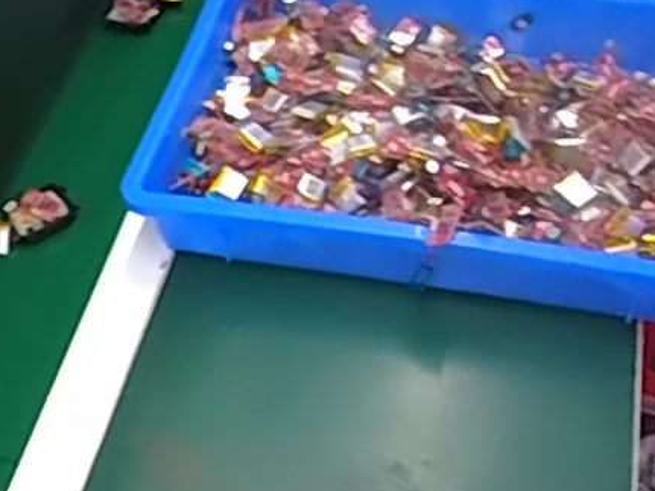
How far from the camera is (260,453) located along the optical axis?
21.03 inches

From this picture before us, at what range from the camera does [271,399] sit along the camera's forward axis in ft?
1.84

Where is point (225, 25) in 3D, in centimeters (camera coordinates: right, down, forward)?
(-7.3, -15.9, 70.8)

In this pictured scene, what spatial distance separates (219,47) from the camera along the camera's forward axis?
2.287 feet

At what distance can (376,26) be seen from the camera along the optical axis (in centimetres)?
72.6

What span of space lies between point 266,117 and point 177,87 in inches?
2.72

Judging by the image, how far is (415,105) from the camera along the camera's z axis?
619mm

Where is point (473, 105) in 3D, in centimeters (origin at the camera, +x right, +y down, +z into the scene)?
(9.3, -8.9, 62.0)

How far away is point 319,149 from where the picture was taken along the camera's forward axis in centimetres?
59.6

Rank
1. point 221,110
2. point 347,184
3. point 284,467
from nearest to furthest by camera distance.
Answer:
1. point 284,467
2. point 347,184
3. point 221,110

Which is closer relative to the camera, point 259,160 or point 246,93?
point 259,160

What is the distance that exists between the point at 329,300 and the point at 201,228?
92 mm

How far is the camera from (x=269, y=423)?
0.55 meters

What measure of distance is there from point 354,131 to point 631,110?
0.17 metres

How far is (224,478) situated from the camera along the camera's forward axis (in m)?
0.53

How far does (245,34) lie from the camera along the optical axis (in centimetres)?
70.8

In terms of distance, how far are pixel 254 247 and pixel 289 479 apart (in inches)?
5.80

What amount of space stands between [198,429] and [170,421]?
0.02 meters

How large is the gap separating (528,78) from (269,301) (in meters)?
0.23

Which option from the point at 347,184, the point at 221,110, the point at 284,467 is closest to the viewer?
the point at 284,467

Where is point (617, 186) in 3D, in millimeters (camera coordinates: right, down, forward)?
(177, -36, 591)

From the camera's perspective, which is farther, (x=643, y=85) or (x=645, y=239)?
(x=643, y=85)

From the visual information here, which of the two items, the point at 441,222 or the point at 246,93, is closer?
the point at 441,222
